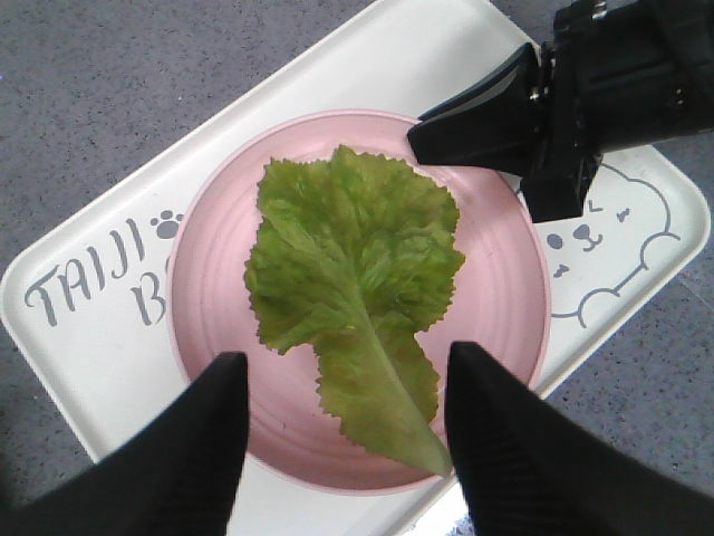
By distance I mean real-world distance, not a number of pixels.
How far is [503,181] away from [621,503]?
0.259 metres

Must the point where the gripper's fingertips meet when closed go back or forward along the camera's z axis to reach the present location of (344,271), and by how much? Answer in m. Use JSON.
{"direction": "forward", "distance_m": 0.129}

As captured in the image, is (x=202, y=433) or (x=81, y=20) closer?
(x=202, y=433)

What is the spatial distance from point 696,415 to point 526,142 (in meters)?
0.195

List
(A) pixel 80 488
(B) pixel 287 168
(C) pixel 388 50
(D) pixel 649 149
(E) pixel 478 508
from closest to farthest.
(A) pixel 80 488, (E) pixel 478 508, (B) pixel 287 168, (D) pixel 649 149, (C) pixel 388 50

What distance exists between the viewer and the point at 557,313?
33.2 cm

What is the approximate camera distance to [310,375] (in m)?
0.308

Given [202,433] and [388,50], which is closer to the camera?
[202,433]

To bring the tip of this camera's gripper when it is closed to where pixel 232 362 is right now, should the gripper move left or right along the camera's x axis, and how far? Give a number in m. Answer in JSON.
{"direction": "left", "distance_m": 0.022}

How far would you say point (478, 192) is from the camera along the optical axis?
317 mm

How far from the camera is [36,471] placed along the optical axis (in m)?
0.314

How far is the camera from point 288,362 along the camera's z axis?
0.311m

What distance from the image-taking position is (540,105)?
0.831 ft

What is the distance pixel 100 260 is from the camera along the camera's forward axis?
1.135 ft

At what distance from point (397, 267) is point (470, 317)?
0.302 feet

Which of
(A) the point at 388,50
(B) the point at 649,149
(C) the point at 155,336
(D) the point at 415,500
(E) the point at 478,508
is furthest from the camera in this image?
(A) the point at 388,50

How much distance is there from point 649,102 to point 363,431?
0.183 metres

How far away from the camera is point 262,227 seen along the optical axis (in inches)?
9.98

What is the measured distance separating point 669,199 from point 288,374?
26.3cm

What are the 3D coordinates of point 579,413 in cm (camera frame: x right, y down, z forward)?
(13.6, 9.7, 32.0)

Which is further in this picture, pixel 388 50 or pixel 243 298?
pixel 388 50

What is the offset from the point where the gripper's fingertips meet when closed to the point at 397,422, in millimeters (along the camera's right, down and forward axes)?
(23, 46, 117)

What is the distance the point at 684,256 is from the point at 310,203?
0.241 m

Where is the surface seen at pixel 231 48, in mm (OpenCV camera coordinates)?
(-81, -141, 399)

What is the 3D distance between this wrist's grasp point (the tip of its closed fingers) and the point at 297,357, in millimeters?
195

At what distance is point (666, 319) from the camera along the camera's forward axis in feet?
1.100

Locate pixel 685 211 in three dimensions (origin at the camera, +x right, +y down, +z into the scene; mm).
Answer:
(216, -21, 351)
